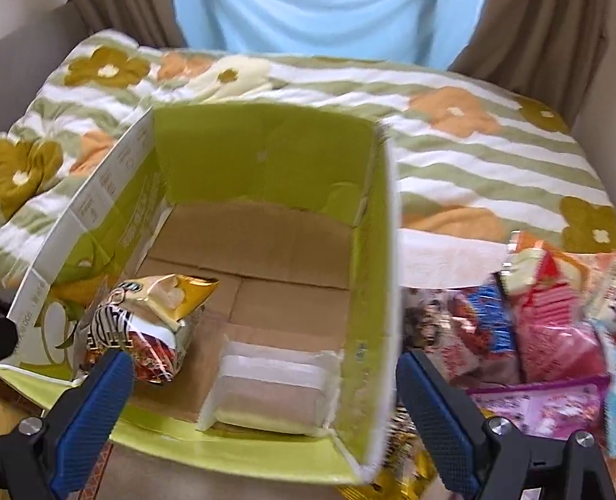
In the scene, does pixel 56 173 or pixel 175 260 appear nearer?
pixel 175 260

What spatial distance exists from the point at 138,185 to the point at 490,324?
1.110ft

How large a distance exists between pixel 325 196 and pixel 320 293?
0.351ft

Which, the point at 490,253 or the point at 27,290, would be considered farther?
the point at 490,253

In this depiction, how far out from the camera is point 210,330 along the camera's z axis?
0.979 feet

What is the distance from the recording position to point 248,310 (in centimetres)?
31.2

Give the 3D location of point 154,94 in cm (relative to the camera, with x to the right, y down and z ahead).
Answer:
(-45.9, -48.6, 90.7)

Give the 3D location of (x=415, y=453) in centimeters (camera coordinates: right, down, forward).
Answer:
(7.7, 13.6, 19.6)

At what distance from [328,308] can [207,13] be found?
1451 millimetres

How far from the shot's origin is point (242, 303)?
316 mm

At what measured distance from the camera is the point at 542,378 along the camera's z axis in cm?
21.9

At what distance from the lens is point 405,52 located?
1.223 metres

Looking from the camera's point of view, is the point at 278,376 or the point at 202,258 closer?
the point at 278,376

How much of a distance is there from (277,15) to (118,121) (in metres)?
0.827

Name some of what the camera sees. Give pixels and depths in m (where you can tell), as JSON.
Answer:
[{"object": "flowered quilt", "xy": [475, 139], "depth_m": 0.786}, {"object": "chip bag", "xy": [144, 318], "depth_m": 0.226}, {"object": "pale clear-wrapped packet", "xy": [277, 381]}, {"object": "gold packet", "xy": [396, 487], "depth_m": 0.184}, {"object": "big green-lined cardboard box", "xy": [261, 235], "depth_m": 0.363}]

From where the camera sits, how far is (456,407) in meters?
0.083

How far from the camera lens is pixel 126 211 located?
0.960ft

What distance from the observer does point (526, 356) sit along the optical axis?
0.226 m
